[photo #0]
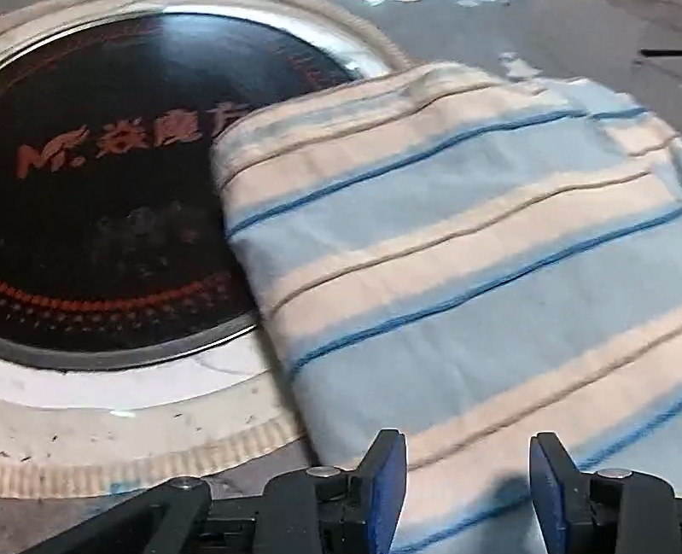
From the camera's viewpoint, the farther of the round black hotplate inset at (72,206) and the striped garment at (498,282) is the round black hotplate inset.
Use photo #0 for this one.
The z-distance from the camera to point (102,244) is 0.235 metres.
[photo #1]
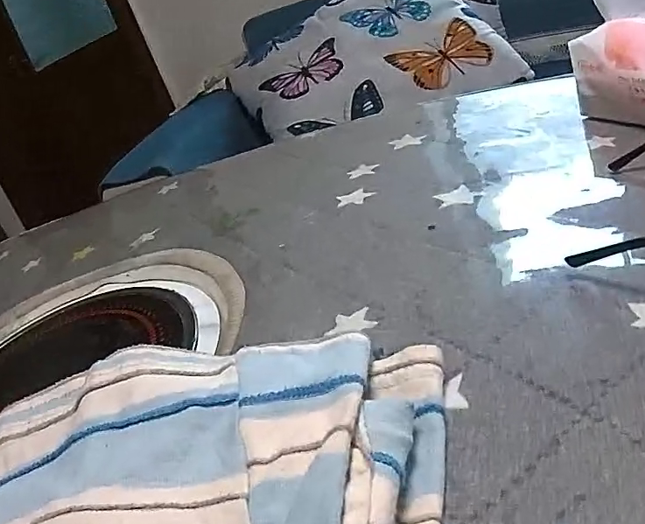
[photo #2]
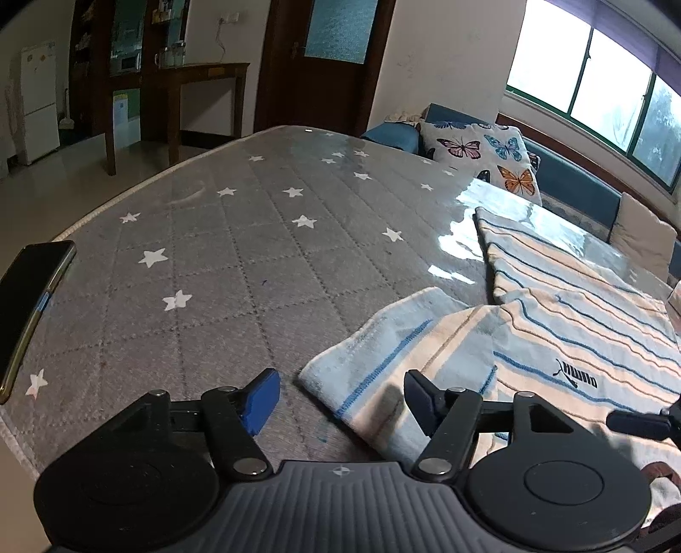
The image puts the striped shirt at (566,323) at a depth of 0.257 metres.
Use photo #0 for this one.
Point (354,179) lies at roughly 0.225 metres from the camera.
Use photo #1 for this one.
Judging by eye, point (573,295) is 0.244 metres from the camera.
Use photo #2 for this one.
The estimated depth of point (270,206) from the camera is 0.312 metres.
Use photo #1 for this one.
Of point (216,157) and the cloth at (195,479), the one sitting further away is point (216,157).
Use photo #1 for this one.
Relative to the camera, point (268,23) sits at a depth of 1.872 metres.
